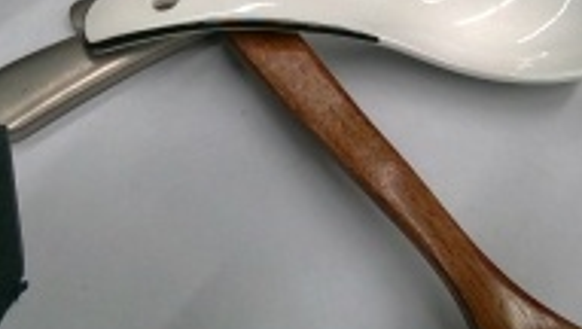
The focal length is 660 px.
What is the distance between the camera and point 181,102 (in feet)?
0.510

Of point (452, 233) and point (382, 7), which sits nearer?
point (452, 233)

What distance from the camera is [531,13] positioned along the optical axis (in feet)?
0.533

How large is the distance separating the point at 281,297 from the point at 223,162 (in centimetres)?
3.3

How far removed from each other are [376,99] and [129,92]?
5.9 centimetres

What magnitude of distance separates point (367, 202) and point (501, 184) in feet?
0.103

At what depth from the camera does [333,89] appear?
14.4 centimetres

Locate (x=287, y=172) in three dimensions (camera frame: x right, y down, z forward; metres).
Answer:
(-0.001, 0.001, 0.148)

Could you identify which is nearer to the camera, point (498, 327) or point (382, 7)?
point (498, 327)

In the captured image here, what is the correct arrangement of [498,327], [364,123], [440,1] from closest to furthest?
[498,327]
[364,123]
[440,1]

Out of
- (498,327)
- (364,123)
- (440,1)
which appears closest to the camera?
(498,327)

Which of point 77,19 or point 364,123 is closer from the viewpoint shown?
point 364,123

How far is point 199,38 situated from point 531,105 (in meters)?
0.084

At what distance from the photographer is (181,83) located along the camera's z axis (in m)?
0.158

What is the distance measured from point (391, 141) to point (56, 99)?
3.05 inches

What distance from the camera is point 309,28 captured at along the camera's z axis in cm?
14.9

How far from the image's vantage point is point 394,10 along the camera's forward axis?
0.511 feet

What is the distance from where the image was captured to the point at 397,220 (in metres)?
0.130

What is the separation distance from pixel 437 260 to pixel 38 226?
0.262ft

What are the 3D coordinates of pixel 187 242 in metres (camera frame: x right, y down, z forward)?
(-0.021, 0.016, 0.137)

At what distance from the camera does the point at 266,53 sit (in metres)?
0.149

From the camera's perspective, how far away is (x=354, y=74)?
0.536 feet

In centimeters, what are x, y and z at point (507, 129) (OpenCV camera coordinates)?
(5.2, -0.9, 15.9)
